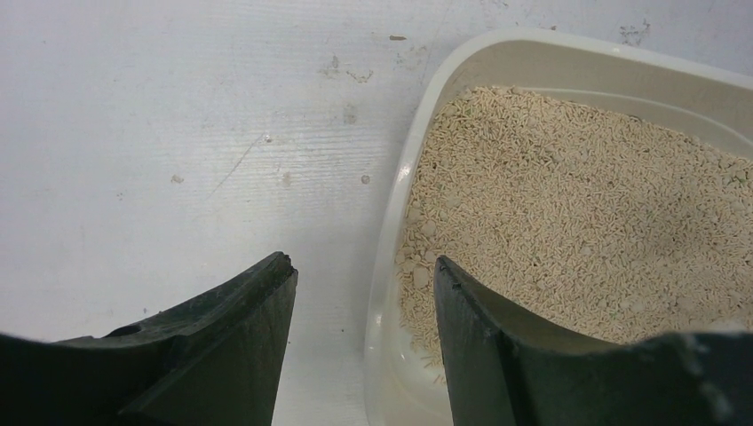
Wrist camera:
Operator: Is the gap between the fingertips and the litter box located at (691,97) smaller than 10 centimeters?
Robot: no
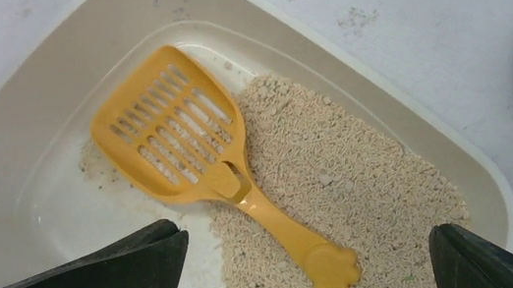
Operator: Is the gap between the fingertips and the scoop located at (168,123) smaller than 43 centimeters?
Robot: yes
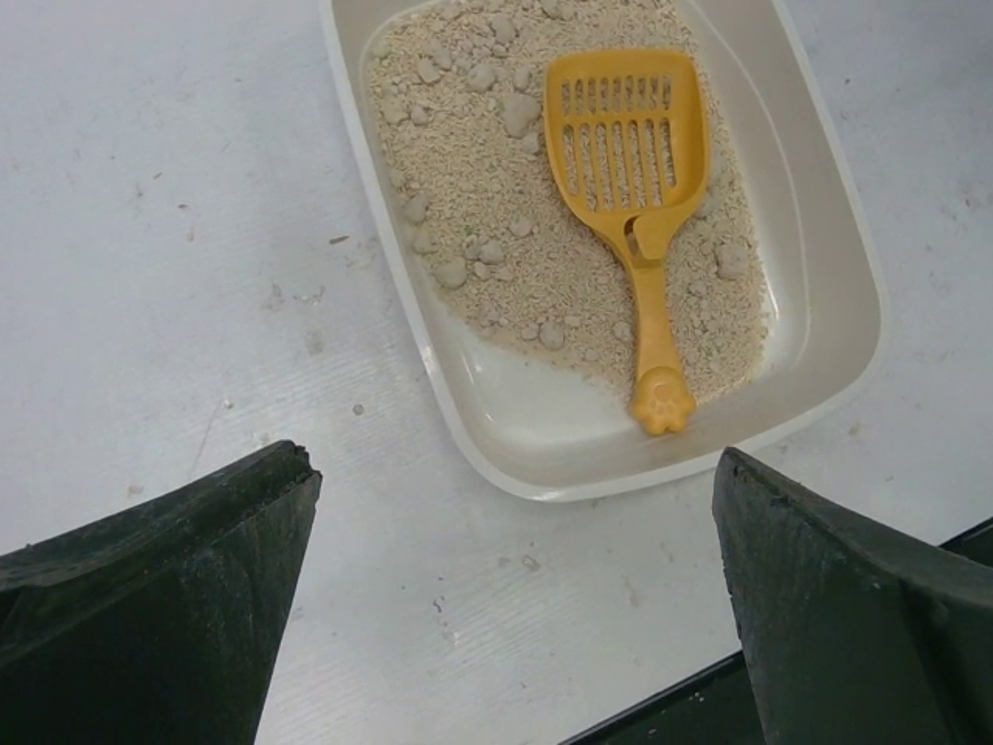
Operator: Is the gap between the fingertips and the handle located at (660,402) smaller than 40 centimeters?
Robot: yes
